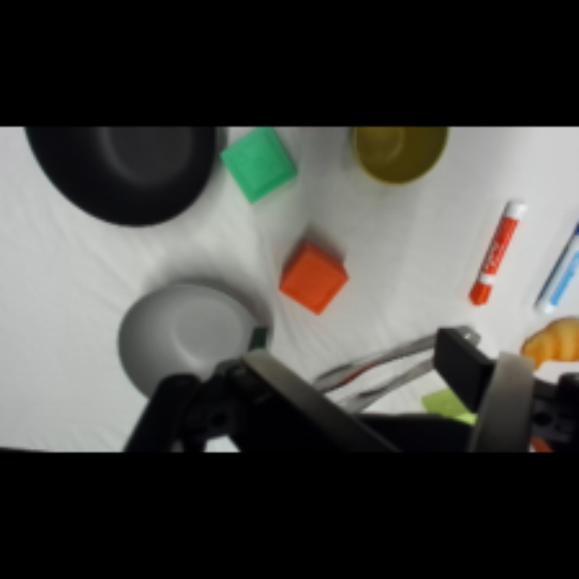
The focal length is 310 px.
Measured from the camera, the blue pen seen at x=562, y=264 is 37.2 centimetres away.
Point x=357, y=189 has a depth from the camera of 35.2 centimetres.
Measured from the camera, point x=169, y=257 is 38.7 centimetres away.
